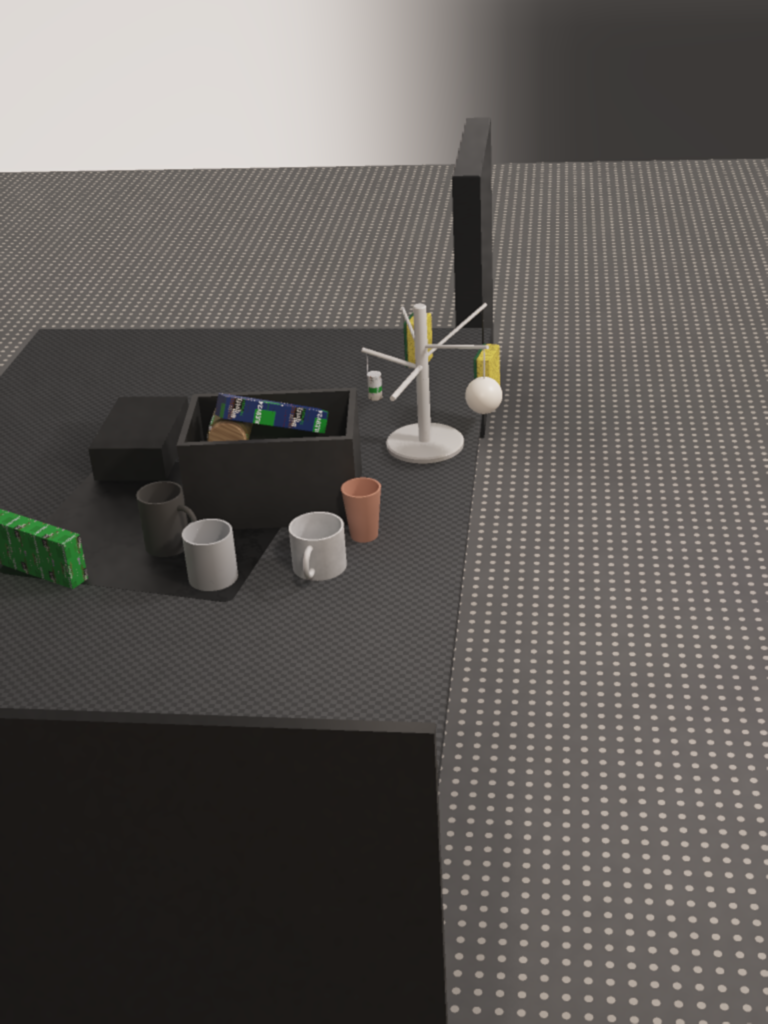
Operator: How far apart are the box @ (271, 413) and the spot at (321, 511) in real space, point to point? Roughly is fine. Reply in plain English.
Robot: About 0.2m, straight-line.
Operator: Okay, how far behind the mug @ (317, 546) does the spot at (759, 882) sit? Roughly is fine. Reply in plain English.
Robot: It's 0.4m farther away.
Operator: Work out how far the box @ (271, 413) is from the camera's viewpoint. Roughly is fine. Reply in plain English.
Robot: Around 2.4m.
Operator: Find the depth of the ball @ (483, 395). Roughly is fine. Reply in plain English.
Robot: Looks like 2.4m.
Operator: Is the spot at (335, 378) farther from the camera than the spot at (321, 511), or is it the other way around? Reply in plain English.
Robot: The spot at (335, 378).
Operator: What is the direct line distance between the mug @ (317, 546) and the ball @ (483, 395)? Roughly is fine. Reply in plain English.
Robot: I'd say 0.5m.
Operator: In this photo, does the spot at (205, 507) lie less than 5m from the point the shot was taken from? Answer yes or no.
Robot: Yes
